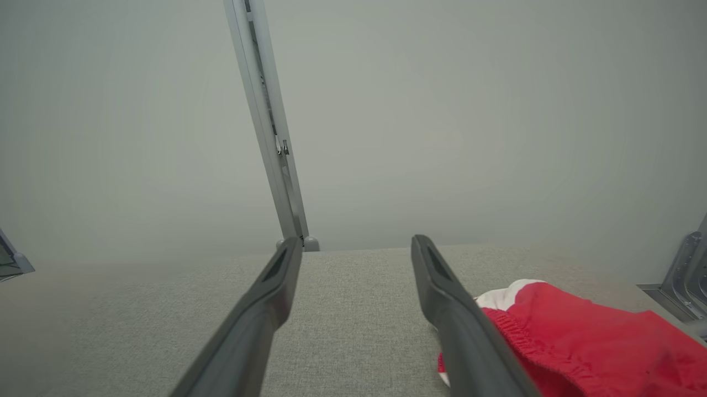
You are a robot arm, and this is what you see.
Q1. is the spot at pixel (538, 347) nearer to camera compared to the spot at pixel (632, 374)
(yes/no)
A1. No.

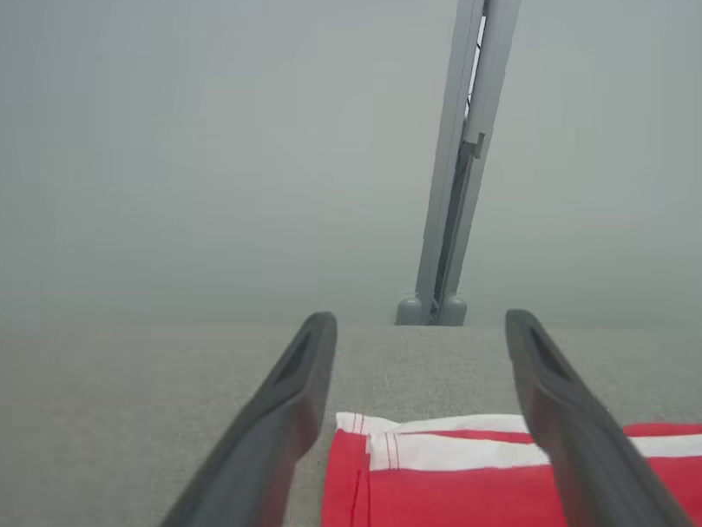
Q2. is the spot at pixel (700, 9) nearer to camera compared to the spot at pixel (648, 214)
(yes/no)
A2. Yes.

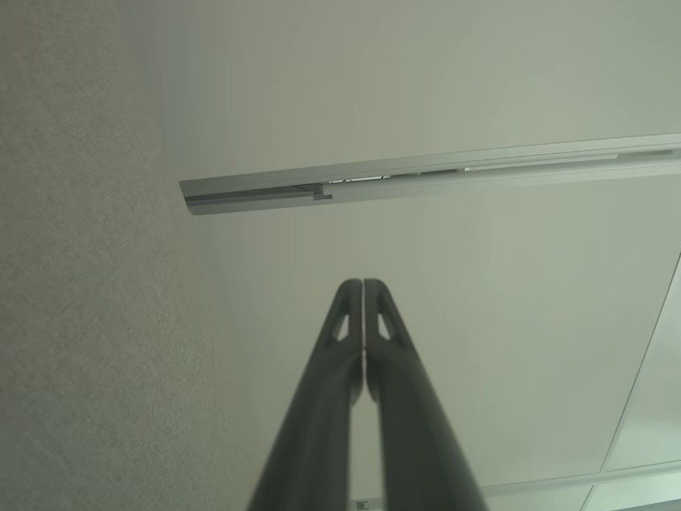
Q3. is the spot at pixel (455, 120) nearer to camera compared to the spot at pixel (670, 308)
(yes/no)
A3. Yes.

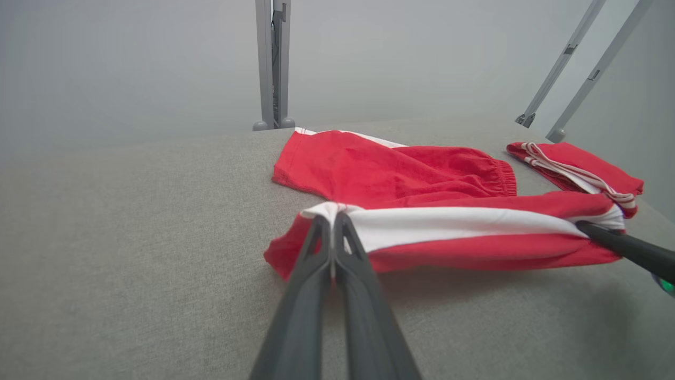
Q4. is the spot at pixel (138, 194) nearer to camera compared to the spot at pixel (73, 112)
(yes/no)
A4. Yes.

